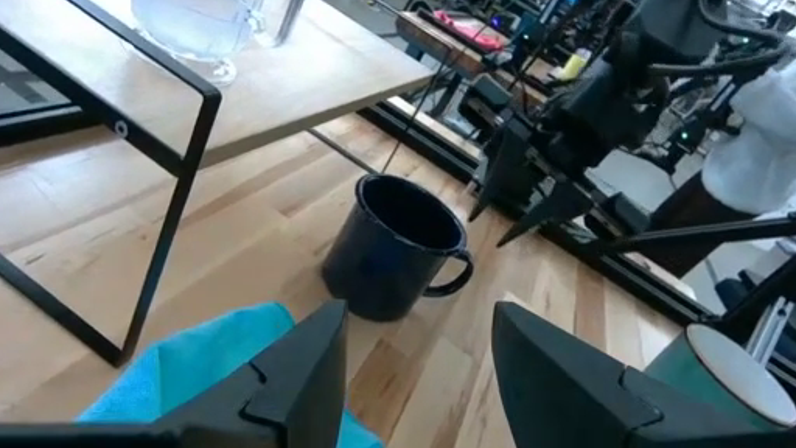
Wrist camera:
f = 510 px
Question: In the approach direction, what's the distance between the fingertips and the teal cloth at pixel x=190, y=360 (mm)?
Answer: 156 millimetres

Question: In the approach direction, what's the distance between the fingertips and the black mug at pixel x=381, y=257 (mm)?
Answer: 266 millimetres

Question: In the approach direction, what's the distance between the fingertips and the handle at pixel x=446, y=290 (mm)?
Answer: 331 millimetres

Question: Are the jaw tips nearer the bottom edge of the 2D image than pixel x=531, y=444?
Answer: No

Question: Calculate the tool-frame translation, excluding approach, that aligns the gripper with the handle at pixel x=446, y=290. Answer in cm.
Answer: 4.8 centimetres right, then 15.0 centimetres down

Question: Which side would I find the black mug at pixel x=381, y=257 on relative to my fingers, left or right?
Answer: Left

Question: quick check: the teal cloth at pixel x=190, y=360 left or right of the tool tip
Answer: Left

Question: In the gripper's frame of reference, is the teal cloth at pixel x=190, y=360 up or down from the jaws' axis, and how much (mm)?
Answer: 112 millimetres down

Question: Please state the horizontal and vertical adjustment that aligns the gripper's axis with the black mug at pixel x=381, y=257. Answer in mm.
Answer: 12 millimetres left, then 91 millimetres down

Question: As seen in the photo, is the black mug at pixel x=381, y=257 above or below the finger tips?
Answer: Above

